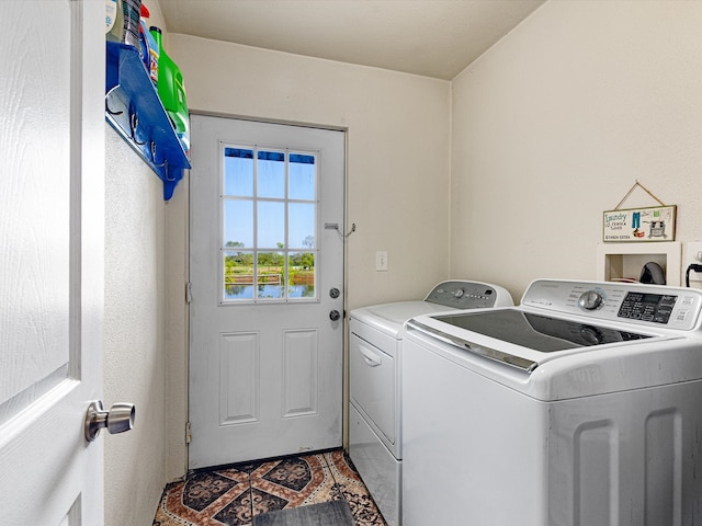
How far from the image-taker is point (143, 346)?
1.43 m

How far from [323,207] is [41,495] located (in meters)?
1.88

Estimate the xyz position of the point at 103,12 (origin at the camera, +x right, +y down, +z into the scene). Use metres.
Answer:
(-0.45, -0.46, 0.66)

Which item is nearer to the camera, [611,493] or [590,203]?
[611,493]

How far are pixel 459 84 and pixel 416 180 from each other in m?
0.66

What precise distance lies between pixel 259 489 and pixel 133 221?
4.82 feet

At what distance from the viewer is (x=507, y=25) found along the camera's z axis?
1853 mm

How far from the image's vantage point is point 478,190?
215 centimetres

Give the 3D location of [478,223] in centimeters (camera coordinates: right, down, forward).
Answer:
(76, -24, 216)

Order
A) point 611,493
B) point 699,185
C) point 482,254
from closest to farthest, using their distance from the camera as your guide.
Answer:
point 611,493 → point 699,185 → point 482,254

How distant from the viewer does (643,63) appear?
1.28 meters

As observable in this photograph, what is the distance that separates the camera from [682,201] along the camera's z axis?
117cm

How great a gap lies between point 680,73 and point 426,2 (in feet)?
3.47

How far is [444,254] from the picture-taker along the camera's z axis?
2.43 m

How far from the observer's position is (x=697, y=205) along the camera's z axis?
1137mm

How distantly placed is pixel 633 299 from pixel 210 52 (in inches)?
88.0

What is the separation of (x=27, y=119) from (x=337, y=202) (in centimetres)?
184

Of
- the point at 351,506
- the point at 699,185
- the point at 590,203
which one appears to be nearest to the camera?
the point at 699,185

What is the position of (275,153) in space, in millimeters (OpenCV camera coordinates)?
(-440, -639, 2139)

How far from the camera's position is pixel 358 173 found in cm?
223

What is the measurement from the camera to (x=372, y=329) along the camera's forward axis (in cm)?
178

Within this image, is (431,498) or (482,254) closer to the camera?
(431,498)

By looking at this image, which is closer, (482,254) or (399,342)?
(399,342)
